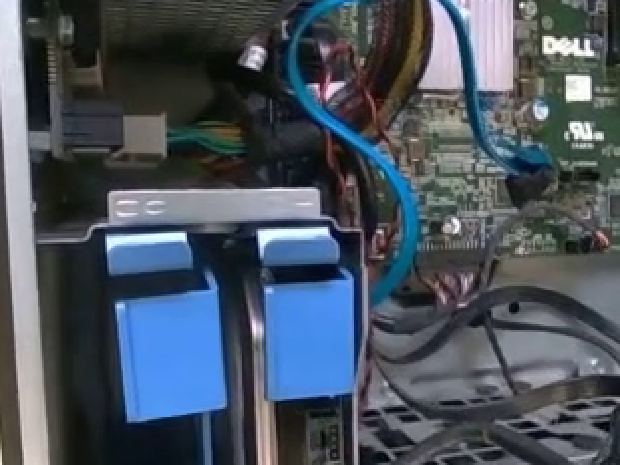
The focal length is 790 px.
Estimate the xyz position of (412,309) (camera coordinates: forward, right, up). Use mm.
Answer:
(323, 43, -32)

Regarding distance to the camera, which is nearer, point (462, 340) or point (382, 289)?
point (382, 289)

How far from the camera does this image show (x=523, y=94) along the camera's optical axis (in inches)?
12.93

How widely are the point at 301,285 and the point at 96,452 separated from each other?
16.9 centimetres

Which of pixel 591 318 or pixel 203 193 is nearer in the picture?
pixel 203 193

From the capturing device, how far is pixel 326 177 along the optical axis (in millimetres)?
252

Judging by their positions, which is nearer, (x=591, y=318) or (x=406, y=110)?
(x=406, y=110)

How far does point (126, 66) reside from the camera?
0.961 ft

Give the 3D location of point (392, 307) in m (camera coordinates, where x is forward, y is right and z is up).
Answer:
(0.323, 0.034, -0.031)

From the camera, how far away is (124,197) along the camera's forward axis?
16.6 centimetres

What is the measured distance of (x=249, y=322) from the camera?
18.1cm

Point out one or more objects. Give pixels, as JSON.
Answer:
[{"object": "blue cable", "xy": [352, 140]}]

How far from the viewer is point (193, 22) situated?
24.4 cm

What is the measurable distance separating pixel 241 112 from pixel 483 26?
0.12 metres

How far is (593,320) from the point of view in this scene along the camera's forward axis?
0.35 metres

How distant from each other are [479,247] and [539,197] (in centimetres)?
3.6

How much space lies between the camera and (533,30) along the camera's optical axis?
33.2cm

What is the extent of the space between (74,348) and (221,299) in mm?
140
